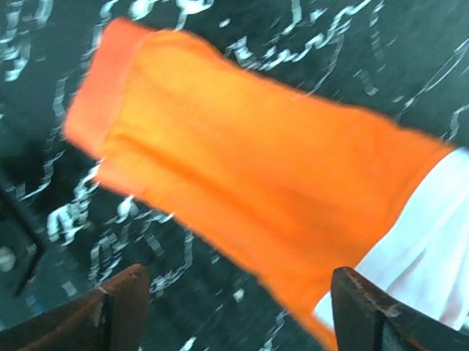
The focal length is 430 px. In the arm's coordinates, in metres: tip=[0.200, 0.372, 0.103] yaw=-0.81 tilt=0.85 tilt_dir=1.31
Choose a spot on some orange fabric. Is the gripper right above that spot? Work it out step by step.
Orange fabric: pixel (285, 172)
Where the gripper would land: (316, 237)
Error right in the picture ≈ -0.015 m
Error up in the picture ≈ 0.032 m
Picture right, in the arm's axes = (cos(yaw), sin(yaw)) = (cos(-0.81), sin(-0.81)) = (0.689, -0.724)
Picture up, in the arm's axes = (-sin(yaw), cos(yaw)) = (0.724, 0.689)
Move = error right * picture right + error up * picture up = -0.015 * (0.689, -0.724) + 0.032 * (0.724, 0.689) = (0.013, 0.033) m
Target = tip + move = (0.200, 0.372) + (0.013, 0.033) = (0.213, 0.405) m
Length of the move = sqrt(0.013^2 + 0.033^2) = 0.035 m
Lined up (within 0.02 m)? 0.035 >= 0.02, so no
